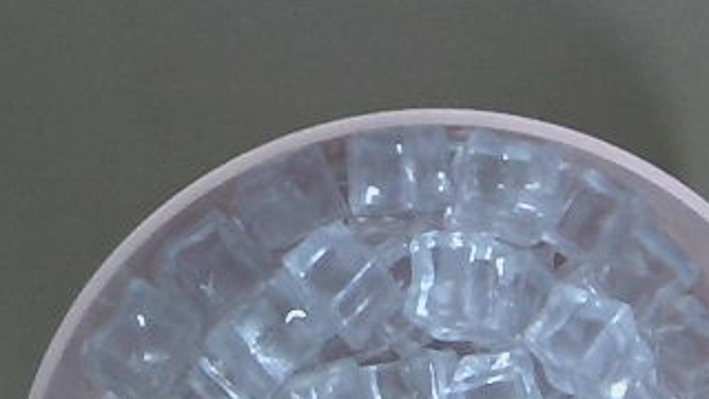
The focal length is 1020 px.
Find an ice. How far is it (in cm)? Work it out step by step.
Position in the image: (590, 346)
Edge pixels: (541, 315), (642, 378)
Apparent span = sqrt((642 - 541)**2 + (378 - 315)**2) = 119 px
Real span ~ 2.9 cm
Distance from the camera = focal length * real span / apparent span = 1020 * 2.9 / 119 = 24.9 cm
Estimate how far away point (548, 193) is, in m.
0.249
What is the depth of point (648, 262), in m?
0.265
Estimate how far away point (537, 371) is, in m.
0.272
